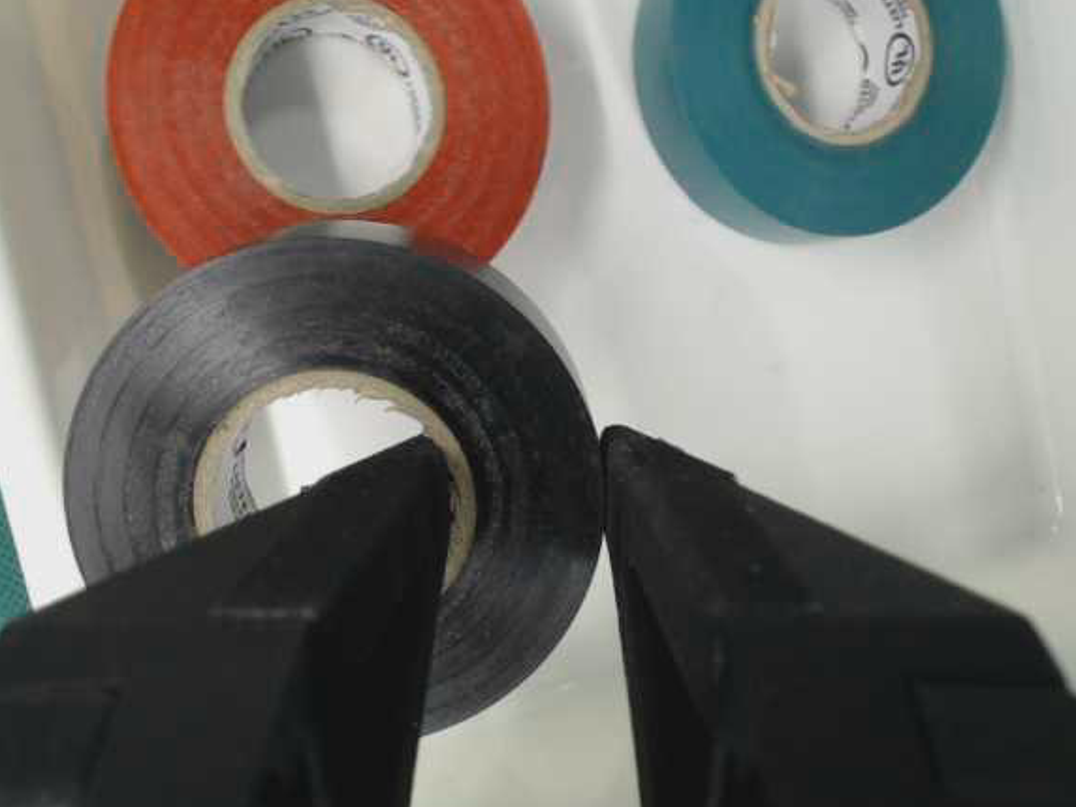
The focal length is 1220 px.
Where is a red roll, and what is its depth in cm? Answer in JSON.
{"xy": [202, 15], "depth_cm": 20.0}
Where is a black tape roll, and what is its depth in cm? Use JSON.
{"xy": [288, 307], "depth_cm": 15.3}
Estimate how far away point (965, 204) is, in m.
0.258
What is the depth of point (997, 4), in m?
0.235
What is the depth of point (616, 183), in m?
0.240
